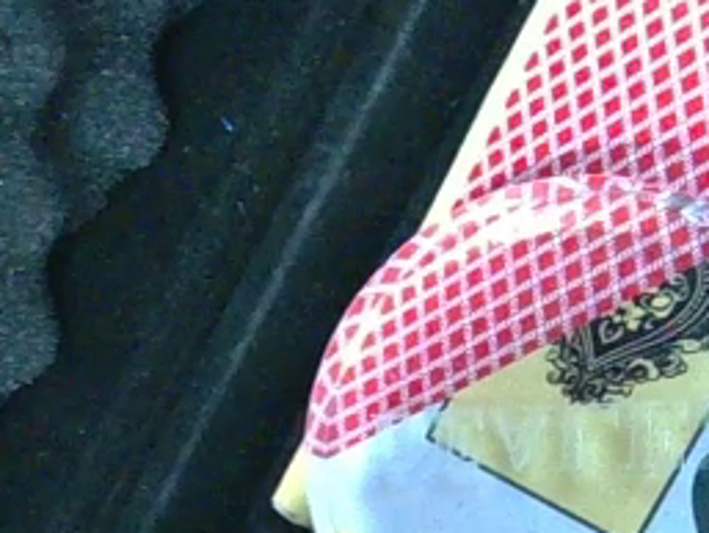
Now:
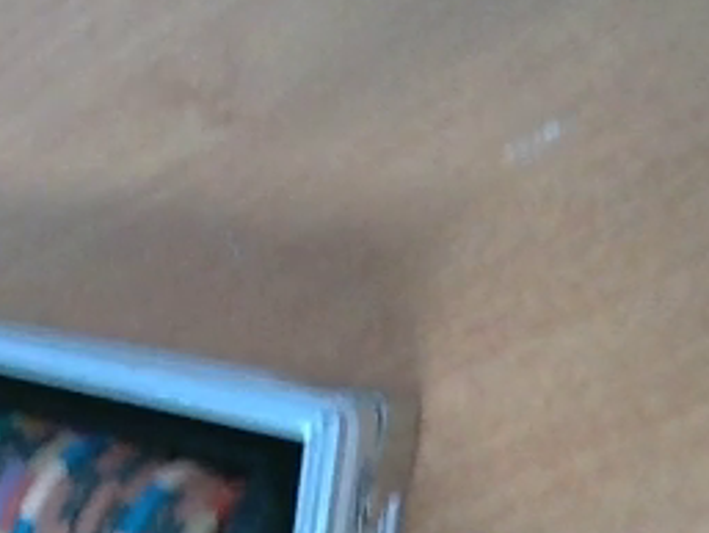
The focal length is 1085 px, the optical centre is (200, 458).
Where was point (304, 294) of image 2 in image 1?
out of view
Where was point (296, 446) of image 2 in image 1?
out of view
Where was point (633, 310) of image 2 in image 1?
out of view
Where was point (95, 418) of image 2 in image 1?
out of view
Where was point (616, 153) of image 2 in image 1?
out of view
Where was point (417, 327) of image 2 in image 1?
out of view
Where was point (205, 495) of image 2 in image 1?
out of view
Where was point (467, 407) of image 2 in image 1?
out of view
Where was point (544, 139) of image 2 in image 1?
out of view
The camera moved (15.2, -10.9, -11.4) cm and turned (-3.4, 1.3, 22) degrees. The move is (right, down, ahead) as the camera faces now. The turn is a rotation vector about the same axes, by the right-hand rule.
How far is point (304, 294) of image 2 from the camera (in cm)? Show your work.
Match in image 1: out of view, so can't triangulate
Estimated depth ~ 18.0 cm
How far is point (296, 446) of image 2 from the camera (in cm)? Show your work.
Match in image 1: out of view, so can't triangulate
Estimated depth ~ 14.8 cm
